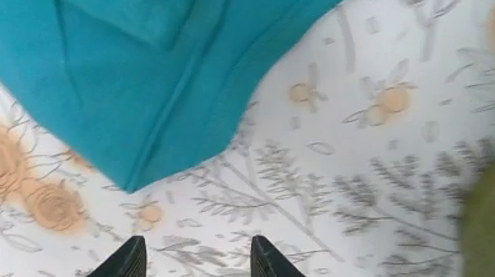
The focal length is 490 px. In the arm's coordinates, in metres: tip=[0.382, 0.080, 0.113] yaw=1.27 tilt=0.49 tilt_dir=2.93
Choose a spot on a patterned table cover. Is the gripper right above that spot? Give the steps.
Patterned table cover: at (460, 59)
Where the gripper would land: (209, 152)
Offset right in the picture ≈ 0.111 m
Offset up in the picture ≈ 0.045 m
Picture right, in the arm's axes = (cos(yaw), sin(yaw)) = (cos(1.27), sin(1.27)) = (0.296, 0.955)
Picture up, in the arm's axes = (-sin(yaw), cos(yaw)) = (-0.955, 0.296)
Move = offset right · picture right + offset up · picture up = 0.111 · (0.296, 0.955) + 0.045 · (-0.955, 0.296) = (-0.010, 0.119) m
Target = tip + move = (0.382, 0.080) + (-0.010, 0.119) = (0.372, 0.199) m
Distance to move = √((-0.010)² + 0.119²) = 0.119 m
Lined up (within 0.02 m)? 0.119 ≥ 0.02, so no
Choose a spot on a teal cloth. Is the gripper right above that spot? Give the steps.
Teal cloth: at (146, 110)
Where the gripper would land: (209, 152)
Offset right in the picture ≈ -0.028 m
Offset up in the picture ≈ 0.021 m
Picture right, in the arm's axes = (cos(yaw), sin(yaw)) = (cos(1.27), sin(1.27)) = (0.296, 0.955)
Picture up, in the arm's axes = (-sin(yaw), cos(yaw)) = (-0.955, 0.296)
Move = offset right · picture right + offset up · picture up = -0.028 · (0.296, 0.955) + 0.021 · (-0.955, 0.296) = (-0.028, -0.021) m
Target = tip + move = (0.382, 0.080) + (-0.028, -0.021) = (0.354, 0.059) m
Distance to move = √((-0.028)² + (-0.021)²) = 0.035 m
Lined up (within 0.02 m)? 0.035 ≥ 0.02, so no
